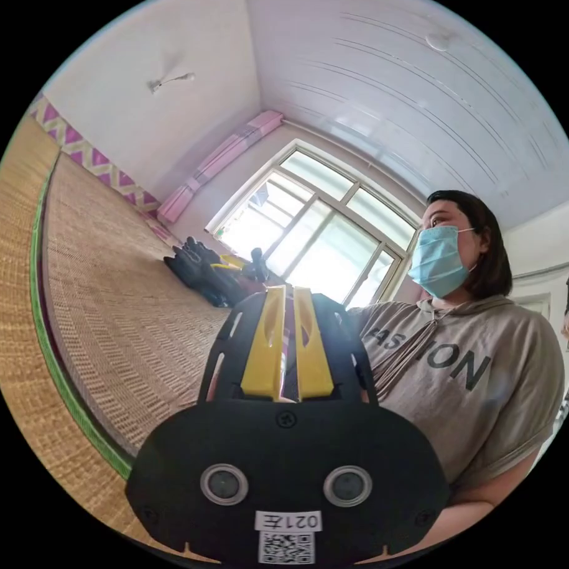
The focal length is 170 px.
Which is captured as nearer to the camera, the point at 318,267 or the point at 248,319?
the point at 248,319

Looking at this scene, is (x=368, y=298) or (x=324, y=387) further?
(x=368, y=298)

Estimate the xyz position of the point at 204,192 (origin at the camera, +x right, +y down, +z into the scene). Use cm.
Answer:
(-112.6, -127.5, 210.8)

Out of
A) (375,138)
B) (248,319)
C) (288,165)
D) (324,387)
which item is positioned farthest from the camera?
(288,165)

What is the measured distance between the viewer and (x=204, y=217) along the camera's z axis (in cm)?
207.1

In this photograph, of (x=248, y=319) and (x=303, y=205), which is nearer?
(x=248, y=319)

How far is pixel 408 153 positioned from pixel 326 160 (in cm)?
121.5

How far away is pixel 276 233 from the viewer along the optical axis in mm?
2253

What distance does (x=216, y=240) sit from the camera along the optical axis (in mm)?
2040

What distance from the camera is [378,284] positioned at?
208.1 centimetres

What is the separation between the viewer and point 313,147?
2.132 m

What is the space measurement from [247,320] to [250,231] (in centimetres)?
233.6

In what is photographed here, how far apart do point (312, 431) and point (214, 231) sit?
2.390 metres

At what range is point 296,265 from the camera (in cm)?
218.5

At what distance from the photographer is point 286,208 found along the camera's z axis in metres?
2.309

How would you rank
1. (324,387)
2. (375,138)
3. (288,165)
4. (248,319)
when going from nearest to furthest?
(324,387) < (248,319) < (375,138) < (288,165)

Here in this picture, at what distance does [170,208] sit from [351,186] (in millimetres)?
2544

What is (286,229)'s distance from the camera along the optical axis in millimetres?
2225

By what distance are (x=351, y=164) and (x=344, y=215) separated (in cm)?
82.3

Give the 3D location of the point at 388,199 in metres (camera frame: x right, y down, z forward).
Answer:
(1.536, -1.257, 2.136)

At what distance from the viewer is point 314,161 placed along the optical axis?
2.332m

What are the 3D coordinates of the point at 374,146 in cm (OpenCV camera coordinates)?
(121.8, -191.6, 177.4)

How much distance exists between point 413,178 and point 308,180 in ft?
5.058
